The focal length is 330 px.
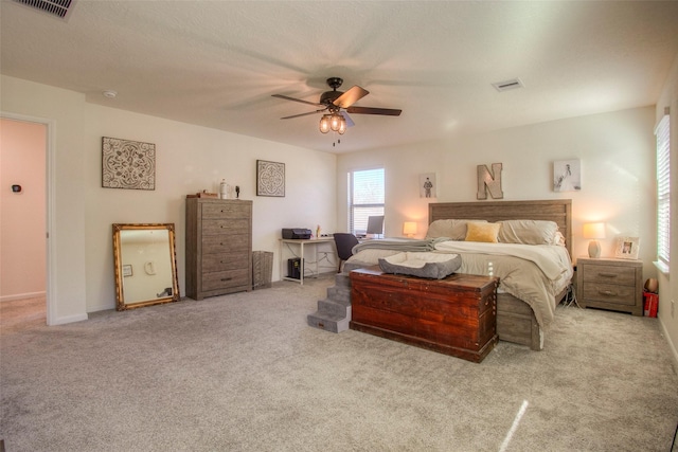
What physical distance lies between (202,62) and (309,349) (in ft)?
8.81

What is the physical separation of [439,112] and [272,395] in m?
3.79

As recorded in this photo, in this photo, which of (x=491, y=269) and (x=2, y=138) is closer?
(x=491, y=269)

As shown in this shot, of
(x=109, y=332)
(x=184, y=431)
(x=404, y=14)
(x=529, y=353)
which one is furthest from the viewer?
(x=109, y=332)

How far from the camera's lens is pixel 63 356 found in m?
2.73

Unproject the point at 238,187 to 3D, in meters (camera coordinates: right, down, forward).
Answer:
(-1.63, -0.62, 5.40)

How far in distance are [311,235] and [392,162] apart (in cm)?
211

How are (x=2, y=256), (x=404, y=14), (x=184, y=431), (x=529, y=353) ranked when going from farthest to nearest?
(x=2, y=256) > (x=529, y=353) > (x=404, y=14) > (x=184, y=431)

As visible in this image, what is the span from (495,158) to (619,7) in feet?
10.4

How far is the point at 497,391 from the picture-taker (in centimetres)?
216

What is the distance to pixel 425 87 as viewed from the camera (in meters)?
3.46

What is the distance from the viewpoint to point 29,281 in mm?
4812

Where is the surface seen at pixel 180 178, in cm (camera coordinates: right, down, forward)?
(-231, -70, 485)

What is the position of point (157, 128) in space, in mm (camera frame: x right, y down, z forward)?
(-2518, -1351, 4602)

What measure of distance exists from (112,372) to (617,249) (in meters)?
5.54

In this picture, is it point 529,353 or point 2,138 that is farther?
point 2,138

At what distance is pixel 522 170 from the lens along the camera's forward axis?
16.4ft

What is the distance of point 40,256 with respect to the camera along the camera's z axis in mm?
4906

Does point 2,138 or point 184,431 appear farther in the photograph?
point 2,138

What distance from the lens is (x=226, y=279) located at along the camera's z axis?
4.88 metres

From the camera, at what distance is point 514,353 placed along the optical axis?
277 centimetres

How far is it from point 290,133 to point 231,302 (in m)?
2.77

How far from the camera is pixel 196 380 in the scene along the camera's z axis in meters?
2.32
